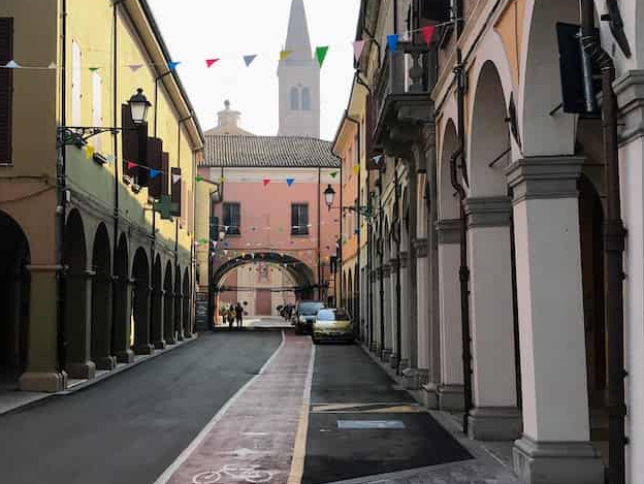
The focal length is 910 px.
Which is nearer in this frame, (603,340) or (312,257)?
(603,340)

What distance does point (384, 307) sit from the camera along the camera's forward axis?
25.1 m

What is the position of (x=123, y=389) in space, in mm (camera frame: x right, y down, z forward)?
(-3795, 2818, 17143)

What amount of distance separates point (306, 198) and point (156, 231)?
26.5 metres

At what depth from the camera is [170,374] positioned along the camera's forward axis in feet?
68.2

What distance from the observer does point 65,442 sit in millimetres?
10636

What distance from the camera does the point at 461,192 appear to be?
10202 millimetres

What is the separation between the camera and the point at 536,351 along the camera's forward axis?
746 centimetres

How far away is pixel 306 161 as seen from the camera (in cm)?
5650

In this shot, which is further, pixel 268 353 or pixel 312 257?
pixel 312 257

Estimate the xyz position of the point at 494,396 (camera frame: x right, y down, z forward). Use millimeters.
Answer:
(1941, 1749, 10411)

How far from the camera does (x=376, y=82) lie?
802 inches

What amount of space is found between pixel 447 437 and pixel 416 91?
533 centimetres

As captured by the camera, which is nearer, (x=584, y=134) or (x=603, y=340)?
(x=584, y=134)

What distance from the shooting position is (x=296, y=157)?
189 feet

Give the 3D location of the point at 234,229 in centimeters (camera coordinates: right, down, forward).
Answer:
(-520, -73, 5388)

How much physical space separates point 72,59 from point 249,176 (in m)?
38.7

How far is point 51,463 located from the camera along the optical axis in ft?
30.1

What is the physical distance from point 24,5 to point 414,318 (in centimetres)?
935

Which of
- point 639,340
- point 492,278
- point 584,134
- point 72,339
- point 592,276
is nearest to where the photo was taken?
point 639,340

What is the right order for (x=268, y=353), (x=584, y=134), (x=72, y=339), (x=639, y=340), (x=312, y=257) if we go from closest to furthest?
(x=639, y=340) → (x=584, y=134) → (x=72, y=339) → (x=268, y=353) → (x=312, y=257)

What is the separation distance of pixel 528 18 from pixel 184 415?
8.40 m

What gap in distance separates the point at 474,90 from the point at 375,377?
1128 centimetres
